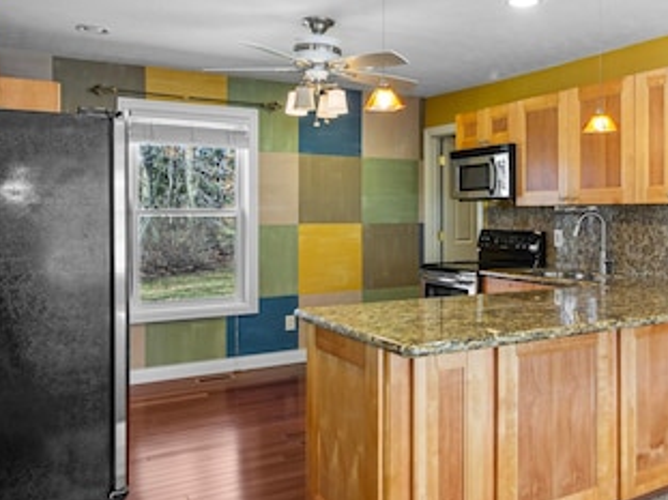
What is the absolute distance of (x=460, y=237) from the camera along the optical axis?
21.1 ft

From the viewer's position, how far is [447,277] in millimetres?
4999

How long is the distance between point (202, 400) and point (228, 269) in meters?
1.22

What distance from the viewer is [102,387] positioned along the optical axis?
124 inches

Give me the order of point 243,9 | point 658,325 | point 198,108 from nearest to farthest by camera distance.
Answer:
point 658,325, point 243,9, point 198,108

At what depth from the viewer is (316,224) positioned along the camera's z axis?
6016 millimetres

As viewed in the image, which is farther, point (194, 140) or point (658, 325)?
point (194, 140)

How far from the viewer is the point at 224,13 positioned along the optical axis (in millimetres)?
3889

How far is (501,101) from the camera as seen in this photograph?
5.45m

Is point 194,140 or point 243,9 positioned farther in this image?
point 194,140

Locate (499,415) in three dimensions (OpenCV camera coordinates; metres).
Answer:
(0.61, 0.60, 2.40)

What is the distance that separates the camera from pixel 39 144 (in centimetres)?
299

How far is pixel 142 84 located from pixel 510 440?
4116 millimetres

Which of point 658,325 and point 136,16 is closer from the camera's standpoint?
point 658,325

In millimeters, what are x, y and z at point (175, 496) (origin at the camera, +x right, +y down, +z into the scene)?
(-721, 1152, 3354)

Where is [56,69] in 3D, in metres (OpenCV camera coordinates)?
(-1.99, -1.33, 5.17)

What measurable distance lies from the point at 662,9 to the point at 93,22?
130 inches

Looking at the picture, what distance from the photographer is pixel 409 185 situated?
6377 mm

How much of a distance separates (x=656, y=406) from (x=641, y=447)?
0.62 ft

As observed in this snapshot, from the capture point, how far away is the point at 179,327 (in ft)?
18.2

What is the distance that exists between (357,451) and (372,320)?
1.53ft

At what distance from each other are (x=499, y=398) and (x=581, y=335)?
44 centimetres

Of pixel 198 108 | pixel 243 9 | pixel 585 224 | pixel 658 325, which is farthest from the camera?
pixel 198 108
